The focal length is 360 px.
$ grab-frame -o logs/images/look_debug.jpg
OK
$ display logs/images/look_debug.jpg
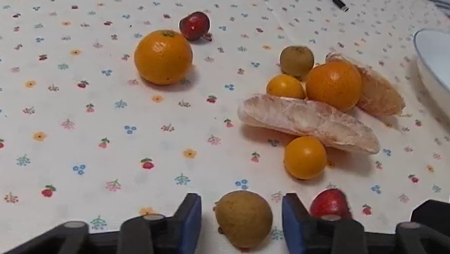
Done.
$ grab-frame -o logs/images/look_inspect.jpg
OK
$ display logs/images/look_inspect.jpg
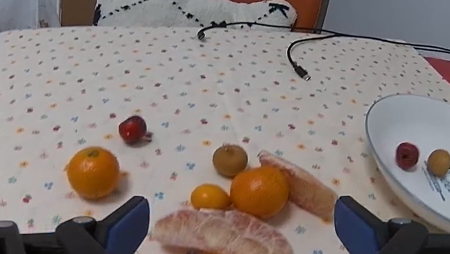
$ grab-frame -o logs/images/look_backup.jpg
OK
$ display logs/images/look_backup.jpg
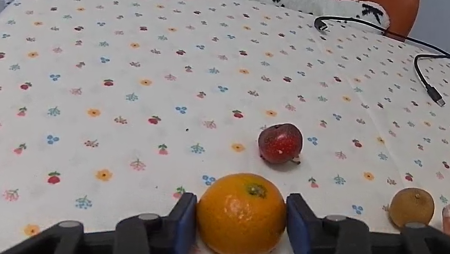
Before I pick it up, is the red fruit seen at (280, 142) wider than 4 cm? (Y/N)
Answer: N
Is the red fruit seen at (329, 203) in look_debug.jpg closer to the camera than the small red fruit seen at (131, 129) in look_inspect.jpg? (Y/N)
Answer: Y
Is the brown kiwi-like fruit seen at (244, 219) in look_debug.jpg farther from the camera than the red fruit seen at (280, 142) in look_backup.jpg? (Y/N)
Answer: N
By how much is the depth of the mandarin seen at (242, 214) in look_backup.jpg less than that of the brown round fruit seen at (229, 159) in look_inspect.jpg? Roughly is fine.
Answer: 15 cm
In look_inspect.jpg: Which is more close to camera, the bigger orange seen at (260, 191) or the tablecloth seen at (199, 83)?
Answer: the bigger orange
